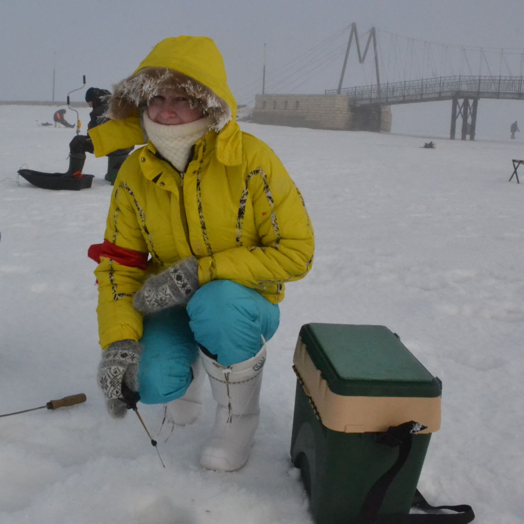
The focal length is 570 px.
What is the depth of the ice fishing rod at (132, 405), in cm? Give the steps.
Edge pixels: (122, 384), (165, 465)
Actual size ~ 27.3 cm
Size in the image = sqrt((165 - 122)**2 + (465 - 384)**2) = 92 px
Depth = focal length * actual size / size in the image = 570 * 27.3 / 92 = 169.1 cm
